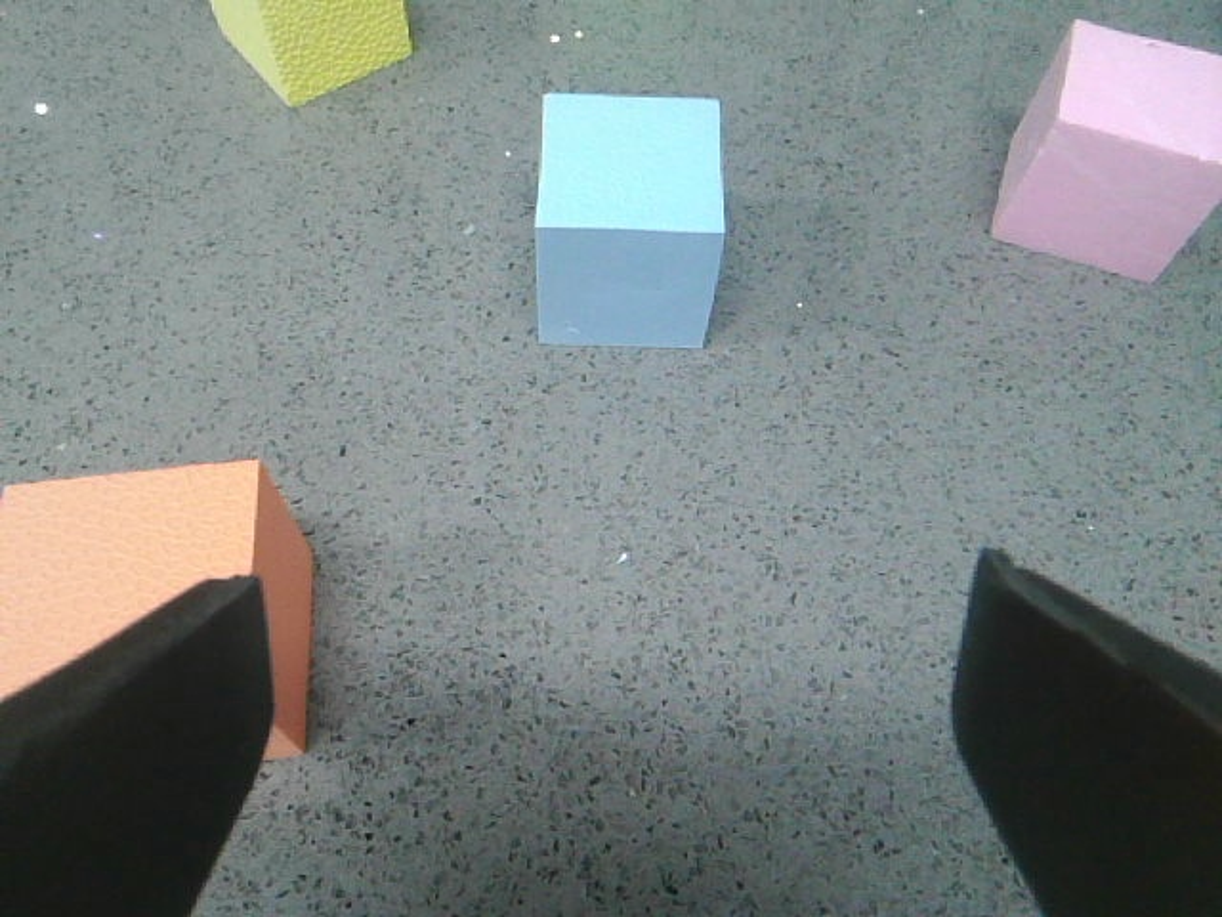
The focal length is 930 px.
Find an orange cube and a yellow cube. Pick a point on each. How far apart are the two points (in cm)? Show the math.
Orange cube: at (100, 549), depth ≈ 22.1 cm
Yellow cube: at (308, 46), depth ≈ 37.7 cm
Gap across the image ≈ 17.9 cm
Depth gap = 37.7 - 22.1 = 15.6 cm
Total distance = sqrt(gap across the image^2 + depth gap^2) = sqrt(17.9^2 + 15.6^2) = 23.7 cm
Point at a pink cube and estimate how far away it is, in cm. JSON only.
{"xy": [1114, 167], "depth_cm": 32.6}
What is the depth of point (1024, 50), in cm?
43.3
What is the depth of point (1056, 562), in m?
0.298
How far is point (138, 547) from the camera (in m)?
0.222
